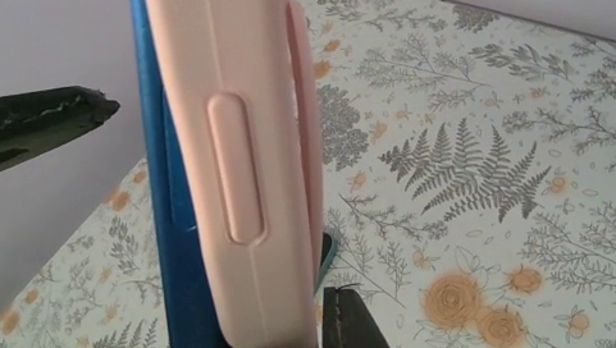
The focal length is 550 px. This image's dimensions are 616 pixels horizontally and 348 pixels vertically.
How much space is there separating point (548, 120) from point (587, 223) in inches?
3.94

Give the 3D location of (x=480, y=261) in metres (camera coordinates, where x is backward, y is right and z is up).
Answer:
(-0.434, 0.133, -0.067)

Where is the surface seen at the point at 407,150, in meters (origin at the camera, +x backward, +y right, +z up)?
(-0.527, 0.095, 0.023)

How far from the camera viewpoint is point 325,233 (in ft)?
1.697

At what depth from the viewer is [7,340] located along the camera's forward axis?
69.1cm

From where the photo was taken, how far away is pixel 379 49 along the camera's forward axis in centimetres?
62.2

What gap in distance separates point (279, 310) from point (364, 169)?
47.9 cm

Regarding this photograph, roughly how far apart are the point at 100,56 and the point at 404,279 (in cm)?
50.1

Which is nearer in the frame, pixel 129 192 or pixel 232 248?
pixel 232 248

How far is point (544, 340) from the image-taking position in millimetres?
383

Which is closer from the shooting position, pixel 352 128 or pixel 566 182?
pixel 566 182

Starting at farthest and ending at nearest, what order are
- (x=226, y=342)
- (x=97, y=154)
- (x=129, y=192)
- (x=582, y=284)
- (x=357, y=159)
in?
(x=97, y=154), (x=129, y=192), (x=357, y=159), (x=582, y=284), (x=226, y=342)

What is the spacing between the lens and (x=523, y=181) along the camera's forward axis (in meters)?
0.450

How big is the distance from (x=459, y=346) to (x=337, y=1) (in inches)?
18.52

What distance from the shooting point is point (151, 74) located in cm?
6.5

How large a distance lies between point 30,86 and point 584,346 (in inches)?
25.89

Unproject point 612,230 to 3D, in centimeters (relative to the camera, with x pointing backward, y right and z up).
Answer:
(-39.5, 21.6, -4.0)

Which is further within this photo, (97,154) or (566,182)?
(97,154)

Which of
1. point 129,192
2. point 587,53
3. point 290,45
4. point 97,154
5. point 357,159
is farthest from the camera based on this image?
point 97,154

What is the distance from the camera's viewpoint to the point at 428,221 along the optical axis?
475 mm

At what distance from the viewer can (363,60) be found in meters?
0.626

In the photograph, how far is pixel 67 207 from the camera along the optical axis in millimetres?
786

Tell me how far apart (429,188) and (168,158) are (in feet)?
1.447
